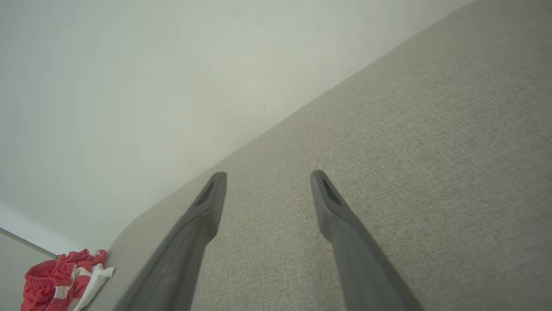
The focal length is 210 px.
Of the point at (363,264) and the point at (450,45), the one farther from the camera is the point at (450,45).
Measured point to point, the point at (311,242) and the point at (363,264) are 5.2 in apart.
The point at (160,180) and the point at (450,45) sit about 33.0 in from each other.
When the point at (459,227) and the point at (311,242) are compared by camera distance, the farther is the point at (311,242).
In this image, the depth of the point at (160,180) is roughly 29.8 in.
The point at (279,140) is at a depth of 14.4 in.
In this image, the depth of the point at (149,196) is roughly 31.6 in.
